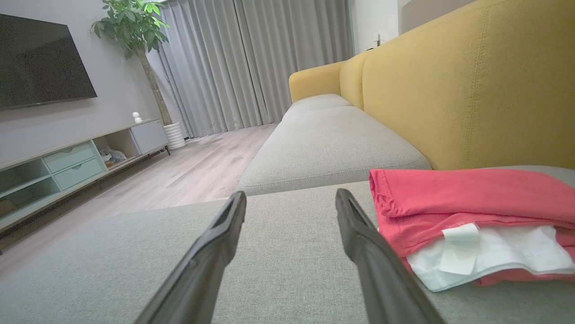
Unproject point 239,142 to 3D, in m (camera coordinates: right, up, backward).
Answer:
(-0.613, 0.469, -2.797)

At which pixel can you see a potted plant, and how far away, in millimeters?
(130,22), 2504 millimeters

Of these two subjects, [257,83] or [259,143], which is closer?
[259,143]

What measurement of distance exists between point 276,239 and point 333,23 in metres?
3.678

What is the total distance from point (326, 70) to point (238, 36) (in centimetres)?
162.6

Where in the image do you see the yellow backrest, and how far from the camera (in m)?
(471,89), 0.448 m

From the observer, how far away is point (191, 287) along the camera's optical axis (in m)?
0.062

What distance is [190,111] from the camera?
3757 millimetres

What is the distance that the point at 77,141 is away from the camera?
5.876 ft

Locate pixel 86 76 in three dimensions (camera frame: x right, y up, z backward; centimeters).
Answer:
(-207.0, 106.5, -219.5)

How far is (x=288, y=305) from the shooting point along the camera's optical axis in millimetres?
210

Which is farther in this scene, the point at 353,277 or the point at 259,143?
the point at 259,143

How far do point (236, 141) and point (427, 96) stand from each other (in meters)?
2.521

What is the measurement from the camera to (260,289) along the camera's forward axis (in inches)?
9.19

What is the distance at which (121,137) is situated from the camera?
2392 millimetres

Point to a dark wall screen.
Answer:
(40, 58)

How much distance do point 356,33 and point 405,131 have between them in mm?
2715

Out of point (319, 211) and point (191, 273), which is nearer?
point (191, 273)

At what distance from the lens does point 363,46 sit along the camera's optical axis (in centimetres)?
253.0

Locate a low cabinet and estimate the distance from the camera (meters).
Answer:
(68, 158), 1.724 meters

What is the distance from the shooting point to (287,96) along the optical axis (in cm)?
354.0
